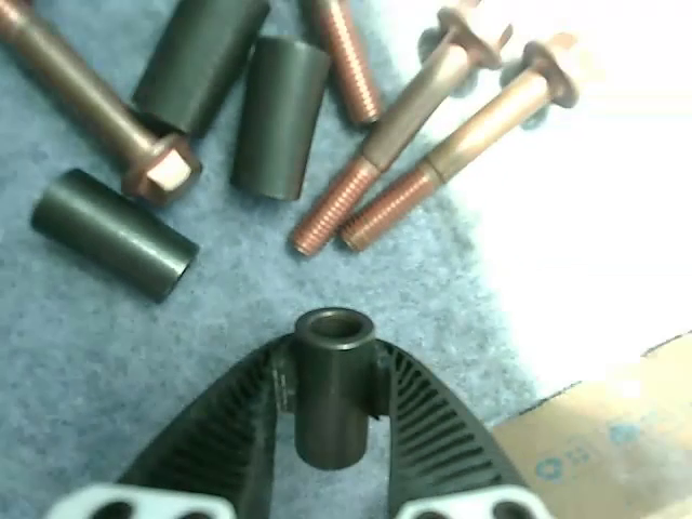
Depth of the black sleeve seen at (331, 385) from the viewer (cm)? Approximately 11 cm.
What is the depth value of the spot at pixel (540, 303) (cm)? 15 cm or so.
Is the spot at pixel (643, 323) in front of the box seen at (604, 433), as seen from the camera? No.
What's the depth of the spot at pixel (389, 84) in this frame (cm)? The depth is 13 cm.
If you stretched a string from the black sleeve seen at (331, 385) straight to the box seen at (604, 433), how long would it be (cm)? I'd say 8 cm.
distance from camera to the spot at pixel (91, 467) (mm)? It's roughly 140 mm from the lens.
